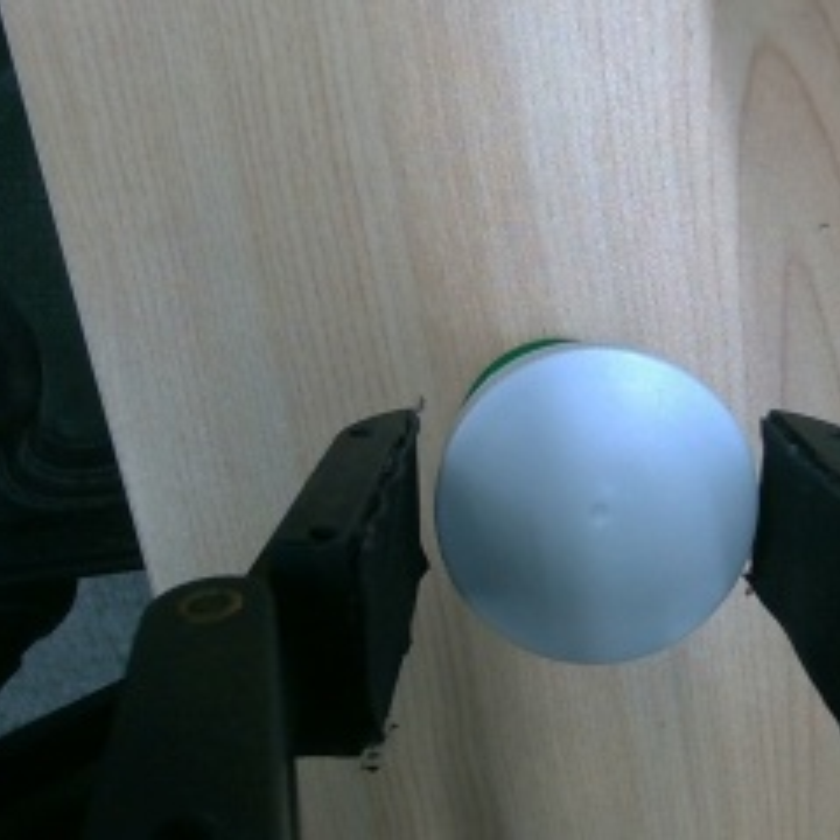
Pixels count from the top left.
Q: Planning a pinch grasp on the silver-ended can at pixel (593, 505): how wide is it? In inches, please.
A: Approx. 1.5 inches
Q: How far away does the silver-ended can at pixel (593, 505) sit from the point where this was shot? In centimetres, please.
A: Approx. 8.5 centimetres
